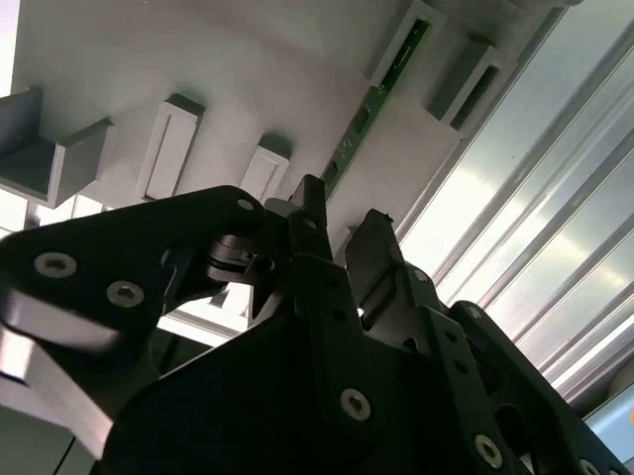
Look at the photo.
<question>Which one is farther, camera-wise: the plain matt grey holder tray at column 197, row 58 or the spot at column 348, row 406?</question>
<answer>The more distant is the plain matt grey holder tray at column 197, row 58.</answer>
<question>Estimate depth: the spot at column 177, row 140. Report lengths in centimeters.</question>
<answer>19.0 centimeters.</answer>
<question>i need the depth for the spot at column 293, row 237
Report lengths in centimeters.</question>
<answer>About 11.0 centimeters.</answer>
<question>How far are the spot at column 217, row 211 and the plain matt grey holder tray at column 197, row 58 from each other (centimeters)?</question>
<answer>Roughly 11.0 centimeters in a straight line.</answer>
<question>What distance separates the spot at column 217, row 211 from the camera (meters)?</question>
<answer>The depth is 0.104 meters.</answer>
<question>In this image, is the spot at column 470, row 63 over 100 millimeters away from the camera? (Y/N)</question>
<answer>Y</answer>
